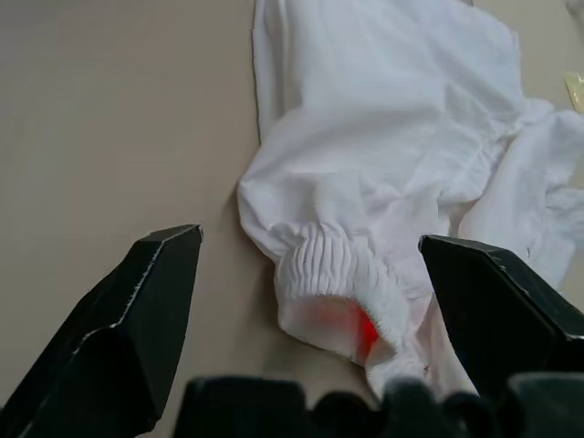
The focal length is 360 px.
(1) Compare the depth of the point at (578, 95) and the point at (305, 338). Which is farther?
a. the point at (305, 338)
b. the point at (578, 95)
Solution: b. the point at (578, 95)
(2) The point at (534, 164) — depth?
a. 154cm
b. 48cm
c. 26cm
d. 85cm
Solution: c. 26cm
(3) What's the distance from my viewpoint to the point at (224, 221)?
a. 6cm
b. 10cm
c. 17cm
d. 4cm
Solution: c. 17cm
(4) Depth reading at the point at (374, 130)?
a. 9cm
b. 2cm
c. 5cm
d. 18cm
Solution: d. 18cm
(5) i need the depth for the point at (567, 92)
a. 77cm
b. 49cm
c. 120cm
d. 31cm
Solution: b. 49cm
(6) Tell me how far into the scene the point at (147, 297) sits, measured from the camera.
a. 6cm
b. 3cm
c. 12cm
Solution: a. 6cm
